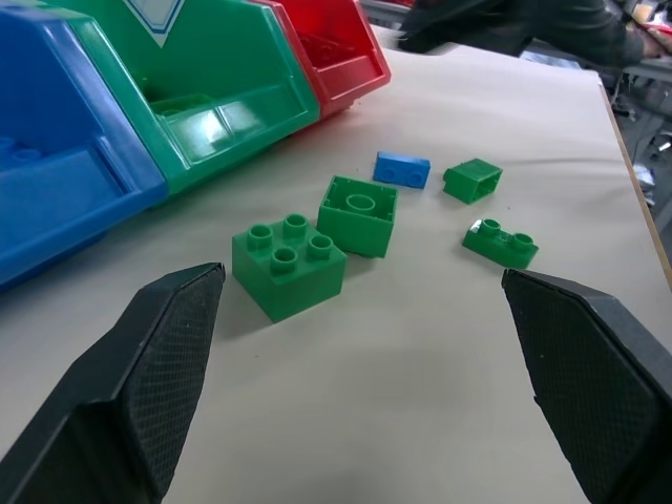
If the robot finishes with the small green brick at x=469, y=181 and moves on to the block at x=290, y=267, is its sideways motion in the image to the right or left?
left
Panning a tight window horizontally from the small green brick at x=469, y=181 toward the block at x=290, y=267: is that a pan to the left or right?
left
If this were one lens of a stereo pair, which would show the smaller disparity between left and right images: the block at x=290, y=267 or the small green brick at x=469, y=181?
the small green brick
After exchanging the positions of the block at x=290, y=267 and the small green brick at x=469, y=181, would the camera see the small green brick at x=469, y=181 as the nearer of the two?
yes
